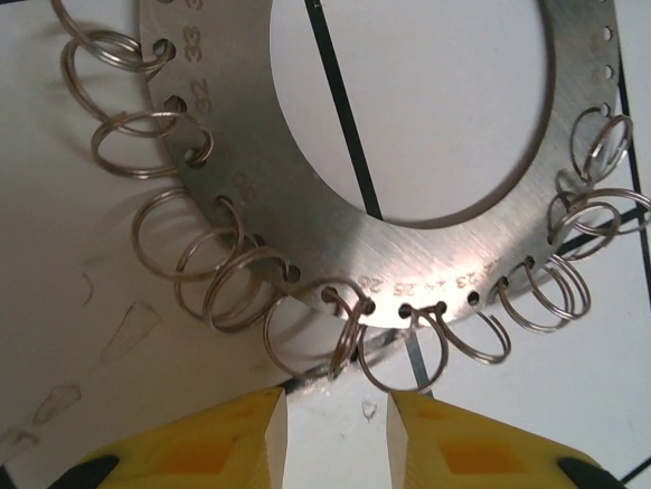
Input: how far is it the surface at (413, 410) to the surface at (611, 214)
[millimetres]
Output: 115 mm
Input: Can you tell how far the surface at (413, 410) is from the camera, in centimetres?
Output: 7.9 cm
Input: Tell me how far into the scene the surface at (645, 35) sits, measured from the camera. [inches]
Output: 5.8 in
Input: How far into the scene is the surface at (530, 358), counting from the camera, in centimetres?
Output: 14.3 cm
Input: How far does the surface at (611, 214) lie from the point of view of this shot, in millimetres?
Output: 149 mm
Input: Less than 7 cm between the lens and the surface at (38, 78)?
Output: no
